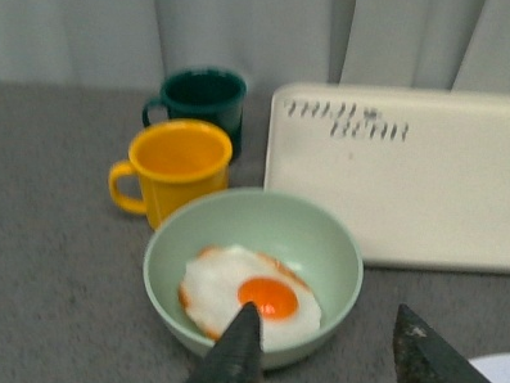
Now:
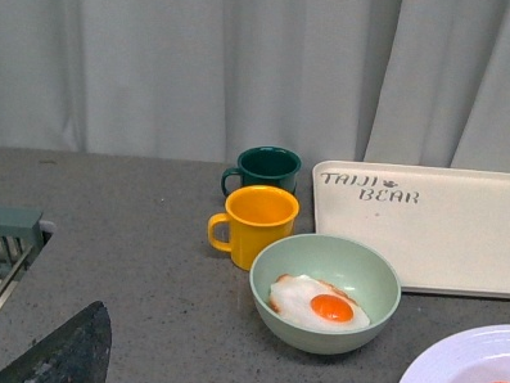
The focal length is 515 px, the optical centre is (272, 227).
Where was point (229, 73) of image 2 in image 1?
out of view
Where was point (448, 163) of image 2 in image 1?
[450, 85]
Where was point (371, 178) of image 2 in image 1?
[349, 106]
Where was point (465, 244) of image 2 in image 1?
[465, 195]
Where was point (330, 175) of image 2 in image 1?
[296, 103]
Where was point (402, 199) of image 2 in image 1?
[386, 135]
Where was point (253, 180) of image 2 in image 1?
[181, 114]
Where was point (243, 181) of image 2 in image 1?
[169, 115]
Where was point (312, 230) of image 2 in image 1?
[261, 180]
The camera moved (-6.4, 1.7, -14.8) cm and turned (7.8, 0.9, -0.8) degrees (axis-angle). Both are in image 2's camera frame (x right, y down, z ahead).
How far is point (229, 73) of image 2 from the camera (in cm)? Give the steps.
Same point in image 1: out of view, so can't triangulate
Estimated depth ~ 69.3 cm
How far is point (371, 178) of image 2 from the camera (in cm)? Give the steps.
Same point in image 1: (349, 106)
Lens distortion: small
Without the rotation = (349, 106) rotated by (-7.8, -0.9, 0.8) degrees = (340, 179)
Shift in x = 340 - 371 = -31 px
Pixels from centre = 340 - 272 = 68 px
Depth = (focal length * move right - pixels from centre * move ahead) / shift = (515 * (-6.4) - 68 * (-14.8)) / (-31) = (-3296 - (-1006.4)) / (-31) = -2289.6 / (-31) = 73.9 cm
